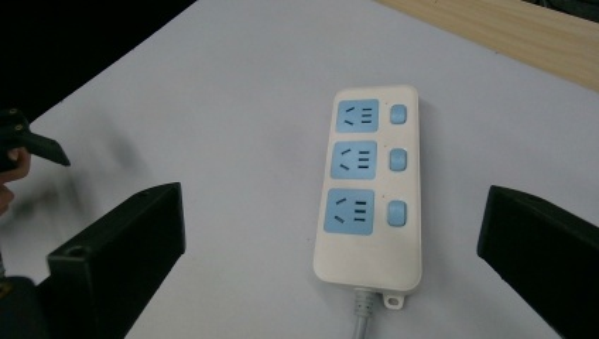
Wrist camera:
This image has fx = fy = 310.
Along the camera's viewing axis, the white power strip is 20 centimeters out.
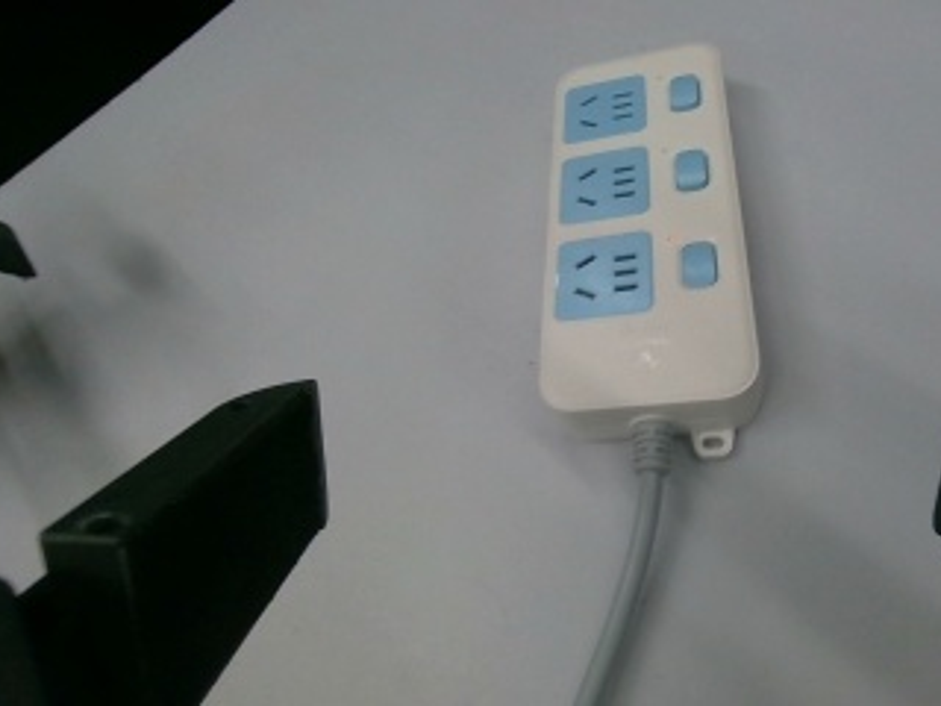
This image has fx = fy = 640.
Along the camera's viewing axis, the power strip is 21 centimeters out.
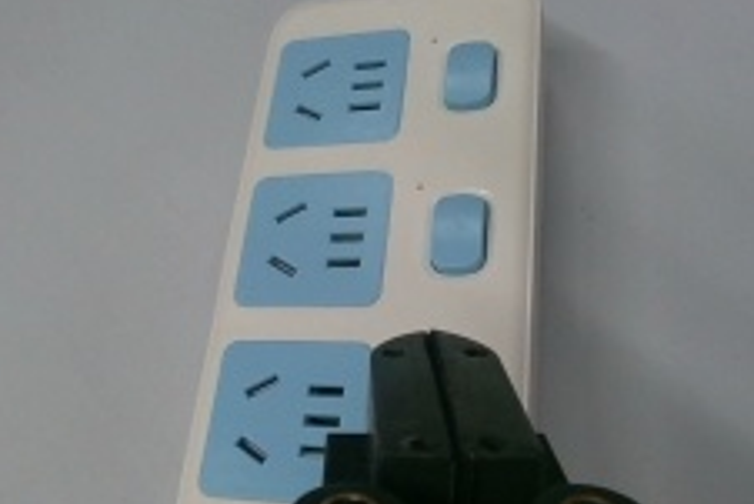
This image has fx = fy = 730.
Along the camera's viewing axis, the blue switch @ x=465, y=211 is 16 centimeters out.
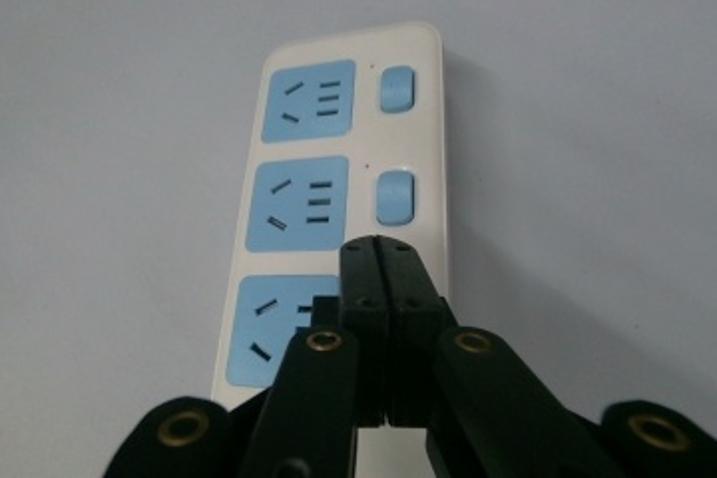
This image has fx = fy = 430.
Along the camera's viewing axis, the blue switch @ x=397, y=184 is 14 centimeters out.
